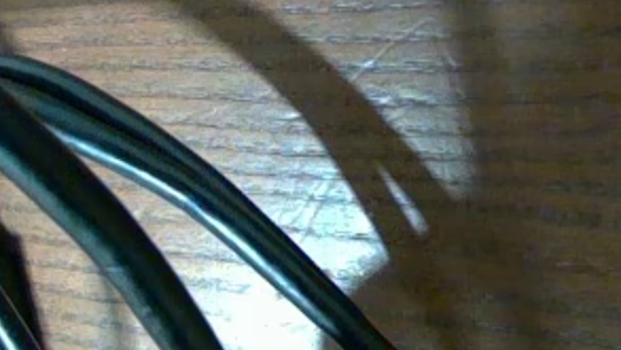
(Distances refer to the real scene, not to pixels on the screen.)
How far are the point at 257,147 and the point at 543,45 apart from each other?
41 millimetres

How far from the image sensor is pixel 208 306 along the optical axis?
11.1 cm

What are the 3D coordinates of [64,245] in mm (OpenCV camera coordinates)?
(-44, 12, 120)

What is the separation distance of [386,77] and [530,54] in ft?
0.058

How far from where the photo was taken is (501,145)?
0.089m

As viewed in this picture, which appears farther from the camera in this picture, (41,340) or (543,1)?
(41,340)

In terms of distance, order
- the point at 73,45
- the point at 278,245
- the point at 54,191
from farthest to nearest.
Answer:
the point at 73,45, the point at 278,245, the point at 54,191

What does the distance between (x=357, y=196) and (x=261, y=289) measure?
22 millimetres

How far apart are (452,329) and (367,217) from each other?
2.0 cm

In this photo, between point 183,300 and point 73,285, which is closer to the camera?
point 183,300

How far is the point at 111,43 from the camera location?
107 mm

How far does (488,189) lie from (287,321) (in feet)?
0.121

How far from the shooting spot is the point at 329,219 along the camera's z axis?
10.0 centimetres

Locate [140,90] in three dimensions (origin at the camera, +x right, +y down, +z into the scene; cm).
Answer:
(-2.6, -1.3, 10.7)

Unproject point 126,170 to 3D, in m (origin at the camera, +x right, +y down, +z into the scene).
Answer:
(-0.024, 0.000, 0.087)

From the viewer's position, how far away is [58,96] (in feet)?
0.292

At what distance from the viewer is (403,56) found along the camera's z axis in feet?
0.298

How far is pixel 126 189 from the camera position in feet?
0.367

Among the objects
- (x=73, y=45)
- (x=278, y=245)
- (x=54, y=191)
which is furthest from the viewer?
(x=73, y=45)

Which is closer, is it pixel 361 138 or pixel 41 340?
pixel 361 138

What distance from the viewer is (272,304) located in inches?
4.18

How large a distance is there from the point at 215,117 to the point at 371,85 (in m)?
0.025

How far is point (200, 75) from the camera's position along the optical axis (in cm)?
10.2
